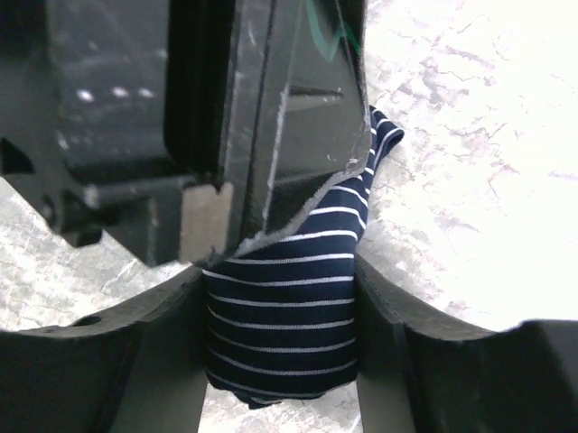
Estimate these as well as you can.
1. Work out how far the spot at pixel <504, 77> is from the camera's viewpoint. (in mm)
142
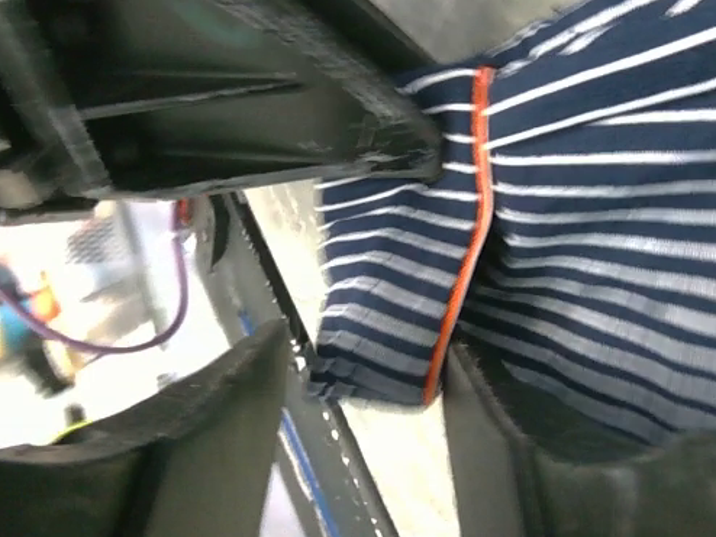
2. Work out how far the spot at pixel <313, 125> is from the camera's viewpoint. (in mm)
128
